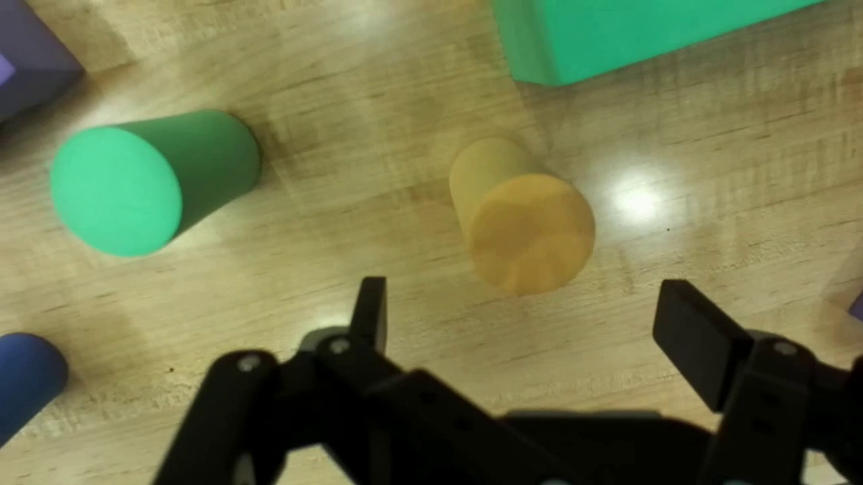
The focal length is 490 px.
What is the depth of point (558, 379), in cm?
24.9
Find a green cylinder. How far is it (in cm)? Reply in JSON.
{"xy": [115, 192], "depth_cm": 14.2}
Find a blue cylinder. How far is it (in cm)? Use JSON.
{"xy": [27, 377], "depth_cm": 22.2}
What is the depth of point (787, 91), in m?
0.207
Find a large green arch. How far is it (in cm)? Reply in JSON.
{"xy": [640, 34], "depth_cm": 13.0}
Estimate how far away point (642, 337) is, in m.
0.242
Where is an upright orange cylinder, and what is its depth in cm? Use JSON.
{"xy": [532, 232], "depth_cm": 14.1}
